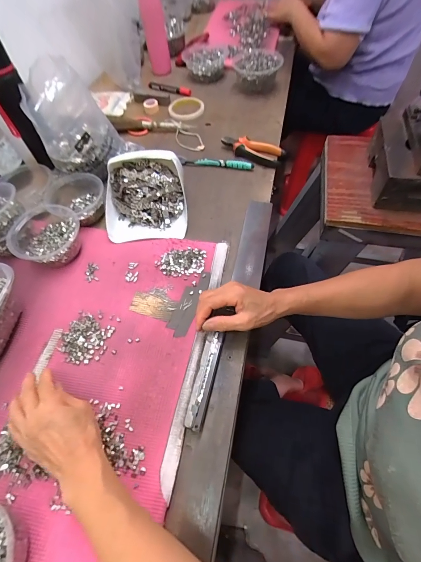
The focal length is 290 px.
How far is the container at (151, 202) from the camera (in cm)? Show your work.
Edge pixels: (145, 150), (145, 239)
Actual span parallel to the image plane ≈ 17.3 cm
Apparent span = 239 − 150 = 89 px
Distance = focal length × actual span / apparent span = 290 × 17.3 / 89 = 56.4 cm
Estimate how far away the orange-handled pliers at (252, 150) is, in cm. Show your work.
Edge pixels: (220, 140), (280, 159)
Actual span parallel to the image plane ≈ 14.4 cm
Apparent span = √((280 − 220)² + (159 − 140)²) = 63 px
Distance = focal length × actual span / apparent span = 290 × 14.4 / 63 = 66.3 cm
